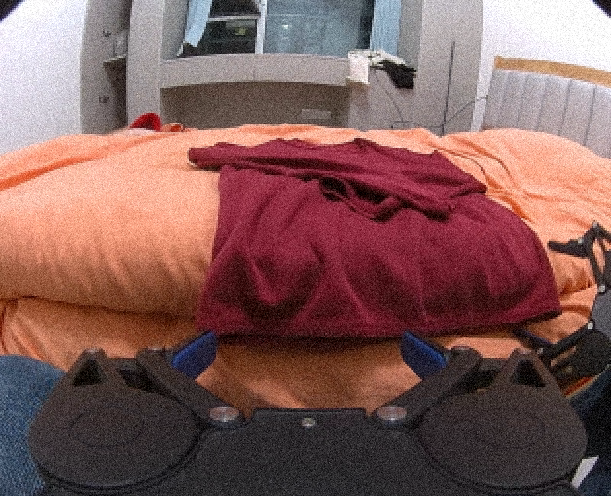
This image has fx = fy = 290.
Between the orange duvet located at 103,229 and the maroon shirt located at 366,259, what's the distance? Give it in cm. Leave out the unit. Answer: 21.8
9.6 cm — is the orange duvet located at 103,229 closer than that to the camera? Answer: no
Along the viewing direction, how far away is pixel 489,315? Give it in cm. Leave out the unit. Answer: 24.1
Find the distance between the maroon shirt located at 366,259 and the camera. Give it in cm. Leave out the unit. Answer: 21.8
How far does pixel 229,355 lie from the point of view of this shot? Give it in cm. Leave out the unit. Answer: 21.6
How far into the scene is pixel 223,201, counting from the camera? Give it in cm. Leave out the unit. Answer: 22.8
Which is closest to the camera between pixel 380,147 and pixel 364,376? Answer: pixel 364,376
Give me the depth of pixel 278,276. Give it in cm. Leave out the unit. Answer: 20.0
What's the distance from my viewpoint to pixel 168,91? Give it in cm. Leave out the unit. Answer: 167.4
